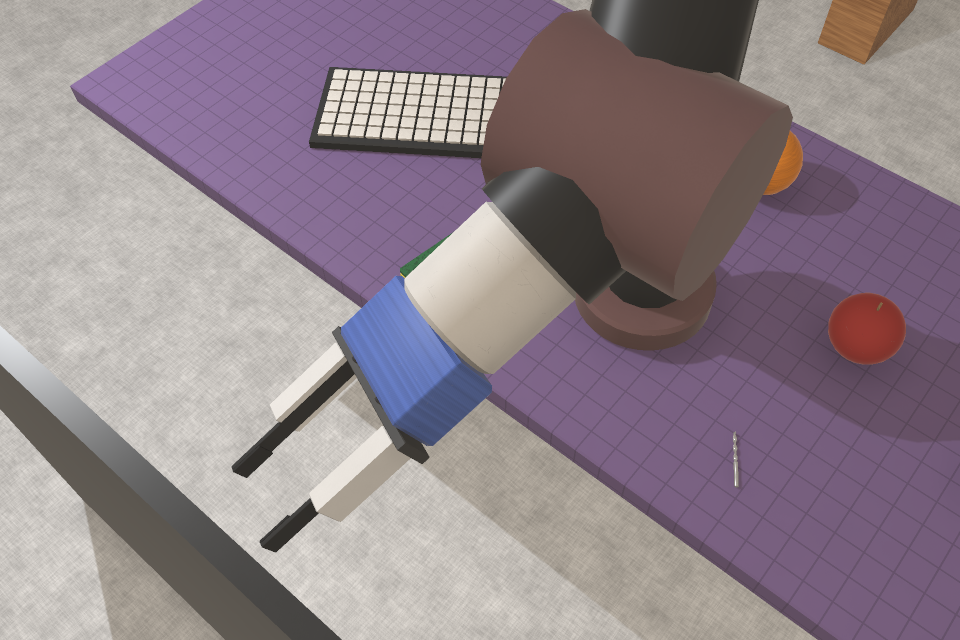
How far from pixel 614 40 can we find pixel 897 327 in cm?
55.7

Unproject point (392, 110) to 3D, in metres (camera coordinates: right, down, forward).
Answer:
(-0.104, -0.250, 1.118)

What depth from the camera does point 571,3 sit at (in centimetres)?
243.6

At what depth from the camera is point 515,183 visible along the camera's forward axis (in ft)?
1.53

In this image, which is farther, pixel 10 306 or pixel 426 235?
pixel 10 306

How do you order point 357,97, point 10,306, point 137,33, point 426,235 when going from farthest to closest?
point 137,33
point 10,306
point 357,97
point 426,235

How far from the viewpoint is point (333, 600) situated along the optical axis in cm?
157.1

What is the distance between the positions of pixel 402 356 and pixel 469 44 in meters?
0.81

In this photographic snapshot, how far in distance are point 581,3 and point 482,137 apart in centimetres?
150.0

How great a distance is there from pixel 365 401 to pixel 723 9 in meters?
1.40

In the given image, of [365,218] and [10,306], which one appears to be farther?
[10,306]

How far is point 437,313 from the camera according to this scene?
470 mm

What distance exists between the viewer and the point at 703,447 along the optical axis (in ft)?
2.90

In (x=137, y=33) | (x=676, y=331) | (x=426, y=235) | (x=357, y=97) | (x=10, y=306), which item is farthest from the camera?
(x=137, y=33)

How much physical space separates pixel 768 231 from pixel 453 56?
1.495 ft

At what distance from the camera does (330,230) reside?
3.404 feet

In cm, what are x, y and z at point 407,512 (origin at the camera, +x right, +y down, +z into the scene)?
(-12.8, 34.0, 165.6)

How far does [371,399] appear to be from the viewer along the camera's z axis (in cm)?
49.6

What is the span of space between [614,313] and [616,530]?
0.80m

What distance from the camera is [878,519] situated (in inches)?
33.07

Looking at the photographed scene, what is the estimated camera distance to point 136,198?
2.08 m

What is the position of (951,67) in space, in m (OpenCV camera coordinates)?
(1.146, -0.614, 2.278)
